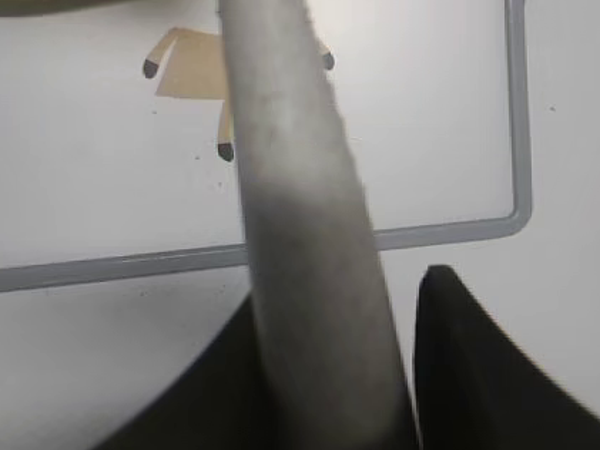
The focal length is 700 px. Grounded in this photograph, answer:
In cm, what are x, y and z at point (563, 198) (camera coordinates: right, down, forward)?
(10.7, -1.1, 27.7)

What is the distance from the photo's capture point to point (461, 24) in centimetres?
26.0

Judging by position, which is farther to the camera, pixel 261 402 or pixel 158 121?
pixel 158 121

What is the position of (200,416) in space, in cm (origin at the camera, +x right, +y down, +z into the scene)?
(-1.1, 2.1, 7.9)

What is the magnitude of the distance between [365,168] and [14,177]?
0.407ft

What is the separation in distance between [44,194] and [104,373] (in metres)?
0.070

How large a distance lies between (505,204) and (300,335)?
0.675 ft

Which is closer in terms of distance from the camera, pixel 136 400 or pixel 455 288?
pixel 455 288

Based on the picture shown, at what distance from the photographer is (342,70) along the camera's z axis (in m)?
0.258

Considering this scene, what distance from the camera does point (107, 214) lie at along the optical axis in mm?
259

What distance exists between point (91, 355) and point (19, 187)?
0.067 meters

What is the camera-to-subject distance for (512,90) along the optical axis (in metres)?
0.265

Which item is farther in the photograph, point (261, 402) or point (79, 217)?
point (79, 217)

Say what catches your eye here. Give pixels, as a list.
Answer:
- handle (284, 148)

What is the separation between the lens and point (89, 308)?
27.0cm

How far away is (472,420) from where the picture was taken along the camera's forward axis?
7.7 centimetres

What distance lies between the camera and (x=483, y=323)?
0.096 meters

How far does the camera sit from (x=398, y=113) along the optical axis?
26.3 cm
